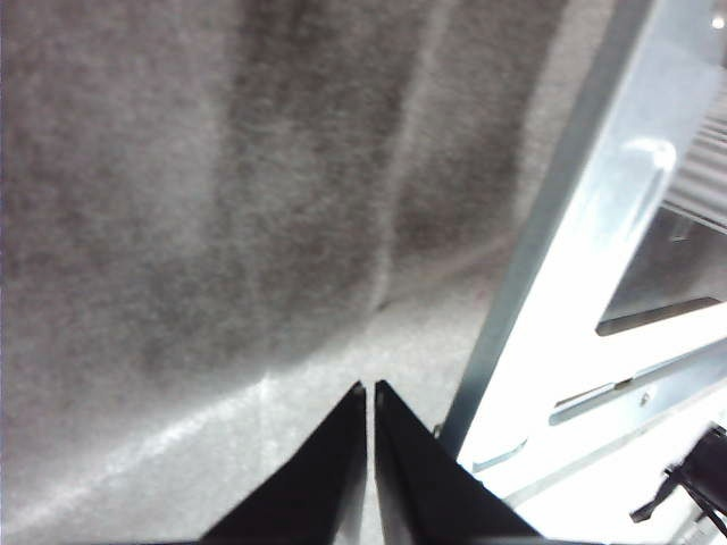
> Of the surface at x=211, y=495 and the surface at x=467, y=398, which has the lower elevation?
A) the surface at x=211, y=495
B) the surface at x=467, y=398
A
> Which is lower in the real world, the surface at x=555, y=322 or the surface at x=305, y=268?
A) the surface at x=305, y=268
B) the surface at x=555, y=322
A
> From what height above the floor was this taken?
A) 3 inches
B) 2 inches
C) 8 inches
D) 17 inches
A
